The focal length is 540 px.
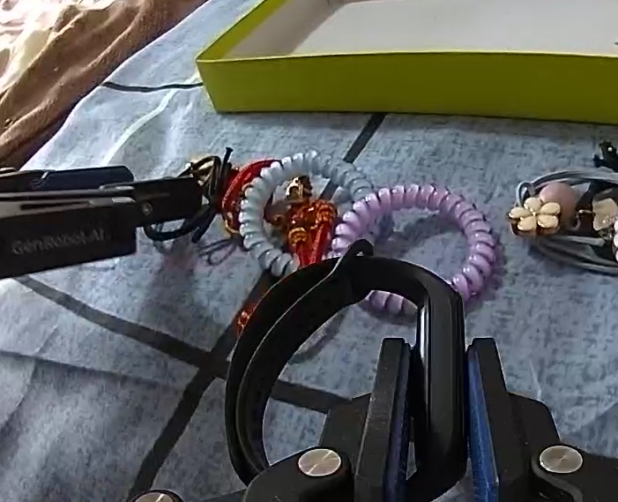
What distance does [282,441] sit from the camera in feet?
0.493

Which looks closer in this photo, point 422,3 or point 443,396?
point 443,396

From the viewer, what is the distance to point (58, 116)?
0.594 metres

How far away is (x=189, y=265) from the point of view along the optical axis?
0.718 ft

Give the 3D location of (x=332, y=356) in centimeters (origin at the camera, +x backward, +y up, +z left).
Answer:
(-16.5, -3.2, -0.7)

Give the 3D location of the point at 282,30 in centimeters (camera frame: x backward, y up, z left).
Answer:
(-33.6, 14.3, 2.2)

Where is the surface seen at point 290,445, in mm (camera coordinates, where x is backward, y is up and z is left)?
(-149, -55, 7)

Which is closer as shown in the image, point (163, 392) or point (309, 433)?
point (309, 433)

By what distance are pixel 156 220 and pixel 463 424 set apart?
0.158 metres

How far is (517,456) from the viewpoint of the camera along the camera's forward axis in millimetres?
71

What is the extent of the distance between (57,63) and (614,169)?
0.741 m

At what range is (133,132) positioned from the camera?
314 mm

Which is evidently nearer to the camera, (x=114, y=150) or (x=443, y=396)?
(x=443, y=396)

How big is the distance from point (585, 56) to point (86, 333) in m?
0.223

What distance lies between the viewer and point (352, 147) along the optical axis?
23.6cm

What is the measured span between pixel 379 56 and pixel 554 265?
0.117 m

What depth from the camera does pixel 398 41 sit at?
29.2cm

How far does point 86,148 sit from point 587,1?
0.323 metres

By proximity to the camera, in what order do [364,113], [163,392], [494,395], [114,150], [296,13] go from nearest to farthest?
[494,395]
[163,392]
[364,113]
[114,150]
[296,13]

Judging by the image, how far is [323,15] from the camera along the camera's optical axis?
1.157 feet

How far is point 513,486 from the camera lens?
6.6 centimetres

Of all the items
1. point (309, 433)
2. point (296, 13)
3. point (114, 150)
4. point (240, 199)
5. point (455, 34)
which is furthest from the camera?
point (296, 13)
